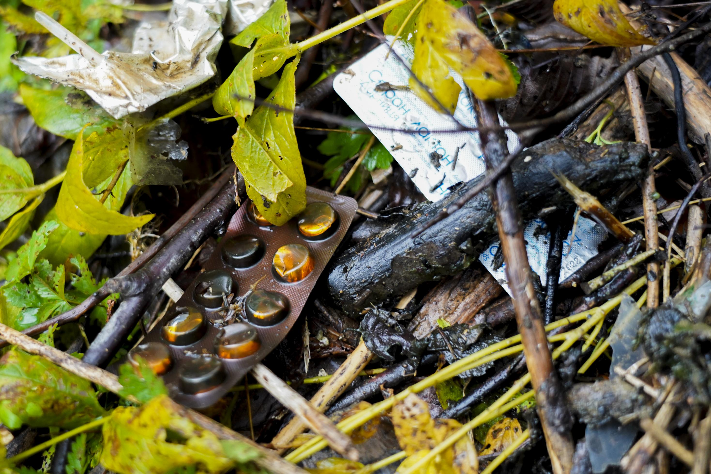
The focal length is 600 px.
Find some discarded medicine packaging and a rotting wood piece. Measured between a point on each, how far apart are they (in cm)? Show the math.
Discarded medicine packaging: pixel (242, 298), depth: about 20.6 cm
Rotting wood piece: pixel (473, 221), depth: about 19.2 cm
Offset in the image plane: about 8.0 cm
Depth offset = 20.6 - 19.2 = 1.4 cm
Total distance = sqrt(offset in the image plane^2 + depth offset^2) = sqrt(8.0^2 + 1.4^2) = 8.1 cm
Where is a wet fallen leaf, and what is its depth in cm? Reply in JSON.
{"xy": [273, 155], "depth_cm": 19.9}
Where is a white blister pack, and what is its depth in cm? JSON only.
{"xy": [442, 150], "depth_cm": 21.9}
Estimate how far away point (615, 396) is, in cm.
16.3
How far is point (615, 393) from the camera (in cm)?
16.4
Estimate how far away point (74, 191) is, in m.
0.176
